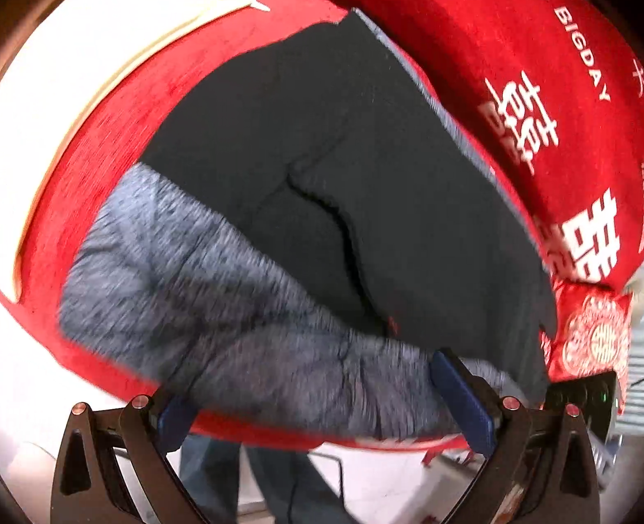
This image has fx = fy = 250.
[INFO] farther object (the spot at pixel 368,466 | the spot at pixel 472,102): The spot at pixel 368,466
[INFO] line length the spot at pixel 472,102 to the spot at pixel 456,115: 57mm
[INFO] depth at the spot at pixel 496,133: 324mm
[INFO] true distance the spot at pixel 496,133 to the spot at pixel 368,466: 1144mm
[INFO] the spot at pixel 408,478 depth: 849mm
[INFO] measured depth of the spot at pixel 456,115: 355mm
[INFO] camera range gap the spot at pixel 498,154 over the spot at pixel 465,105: 53mm
